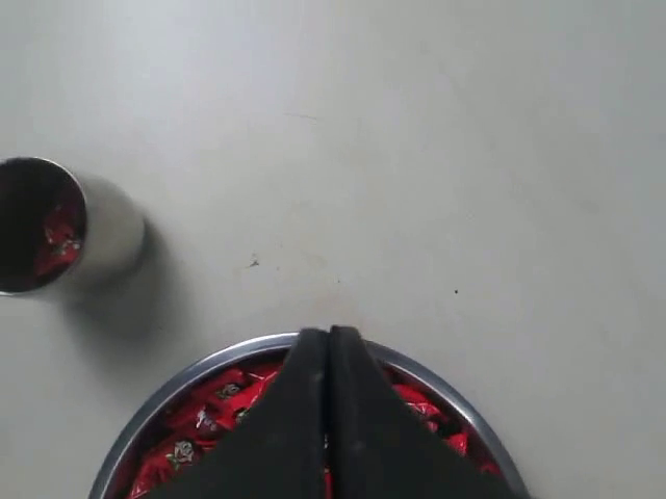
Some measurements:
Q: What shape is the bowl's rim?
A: Round, like a circle
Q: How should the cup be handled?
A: Grip it gently and keep it upright so its contents don't spill.
Q: Let me check the distance from the spot at (312,422) to the cup located at (105,234). Use inches. Reply in plain English.
A: The spot at (312,422) and the cup located at (105,234) sit about 8.2 in from each other.
Q: Using depth, how far is the spot at (202,71) from the spot at (308,334), in inches? Reply in plain English.
A: Straight-line distance, the spot at (202,71) to the spot at (308,334): 10.5 in.
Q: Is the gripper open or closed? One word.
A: Closed
